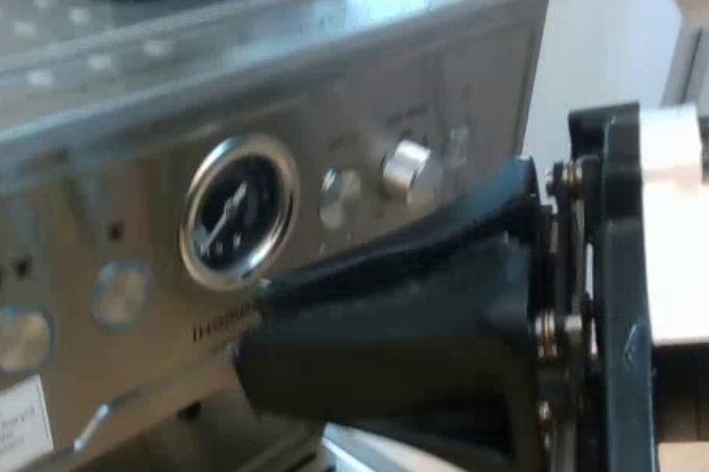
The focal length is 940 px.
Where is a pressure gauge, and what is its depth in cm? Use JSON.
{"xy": [242, 190], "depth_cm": 27.0}
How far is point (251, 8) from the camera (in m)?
0.281
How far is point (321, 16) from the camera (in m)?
0.285
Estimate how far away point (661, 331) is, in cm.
17.1
